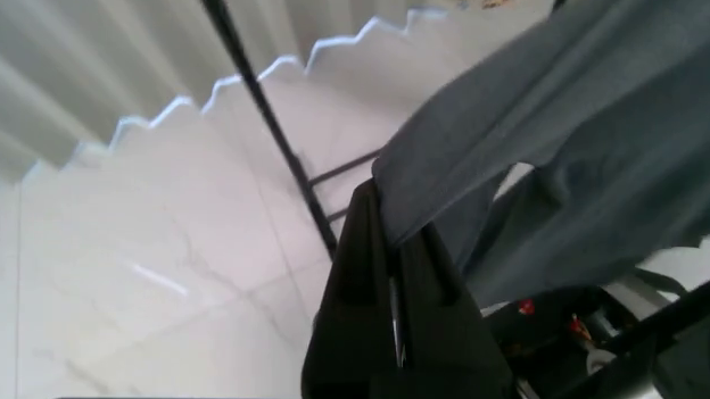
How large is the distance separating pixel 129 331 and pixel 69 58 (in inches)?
33.05

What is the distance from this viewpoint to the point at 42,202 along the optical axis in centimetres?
123.4

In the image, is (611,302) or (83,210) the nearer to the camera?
(611,302)

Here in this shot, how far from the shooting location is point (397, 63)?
1.39m

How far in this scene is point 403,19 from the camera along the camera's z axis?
4.738 ft

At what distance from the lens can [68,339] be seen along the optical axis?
3.359ft

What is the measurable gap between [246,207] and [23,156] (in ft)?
2.65

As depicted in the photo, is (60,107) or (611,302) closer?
(611,302)

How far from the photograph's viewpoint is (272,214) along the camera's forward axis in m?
1.15

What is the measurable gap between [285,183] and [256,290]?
0.35 meters

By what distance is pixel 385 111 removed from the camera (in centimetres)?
129.5

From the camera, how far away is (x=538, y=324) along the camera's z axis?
73.4 centimetres

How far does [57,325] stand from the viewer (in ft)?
3.43

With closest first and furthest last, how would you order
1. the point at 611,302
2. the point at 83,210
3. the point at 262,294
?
the point at 611,302
the point at 262,294
the point at 83,210

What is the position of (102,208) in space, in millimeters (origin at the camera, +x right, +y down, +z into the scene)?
(-846, 31, 1212)

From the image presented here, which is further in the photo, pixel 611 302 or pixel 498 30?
pixel 498 30

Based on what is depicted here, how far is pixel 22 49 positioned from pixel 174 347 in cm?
93.4

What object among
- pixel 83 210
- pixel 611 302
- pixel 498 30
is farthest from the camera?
pixel 498 30

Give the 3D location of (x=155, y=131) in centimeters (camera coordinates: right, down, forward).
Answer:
(-73.7, -25.2, 134.1)

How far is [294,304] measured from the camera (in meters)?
1.02

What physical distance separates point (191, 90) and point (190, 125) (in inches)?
4.98

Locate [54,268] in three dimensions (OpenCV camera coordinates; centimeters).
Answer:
(-94.4, 21.8, 112.6)

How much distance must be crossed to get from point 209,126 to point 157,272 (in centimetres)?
54.5
